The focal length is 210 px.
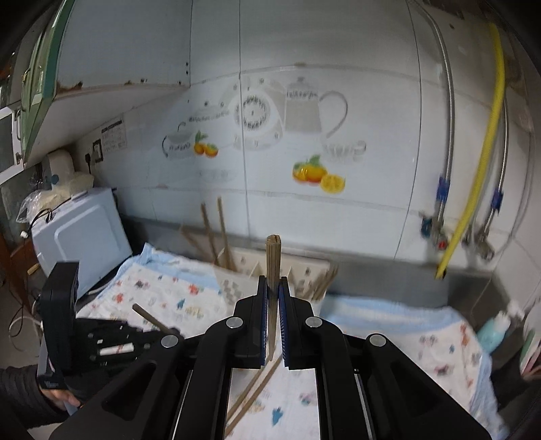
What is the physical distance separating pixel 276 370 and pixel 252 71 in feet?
1.780

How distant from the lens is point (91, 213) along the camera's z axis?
42.9 cm

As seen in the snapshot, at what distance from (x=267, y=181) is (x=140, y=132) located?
400mm

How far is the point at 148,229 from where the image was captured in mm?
582

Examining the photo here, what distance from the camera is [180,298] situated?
45.4 centimetres

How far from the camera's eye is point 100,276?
0.482 m

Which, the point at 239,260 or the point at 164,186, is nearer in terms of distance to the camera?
the point at 239,260

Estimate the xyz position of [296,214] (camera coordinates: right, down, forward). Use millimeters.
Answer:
(54, -33, 421)

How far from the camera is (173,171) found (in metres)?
0.474

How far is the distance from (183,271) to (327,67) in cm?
58.7

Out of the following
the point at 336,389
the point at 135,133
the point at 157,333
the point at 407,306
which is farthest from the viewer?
the point at 135,133

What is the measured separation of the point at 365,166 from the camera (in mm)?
327

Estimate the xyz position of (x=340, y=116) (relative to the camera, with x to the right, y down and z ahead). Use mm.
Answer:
(120, -193, 302)

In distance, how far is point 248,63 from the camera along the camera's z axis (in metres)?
0.298

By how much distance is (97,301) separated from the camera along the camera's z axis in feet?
1.334

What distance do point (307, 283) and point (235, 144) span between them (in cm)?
30.4

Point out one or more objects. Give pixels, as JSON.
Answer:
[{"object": "green-edged cabinet", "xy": [41, 78]}]

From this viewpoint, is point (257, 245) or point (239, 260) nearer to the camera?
point (239, 260)
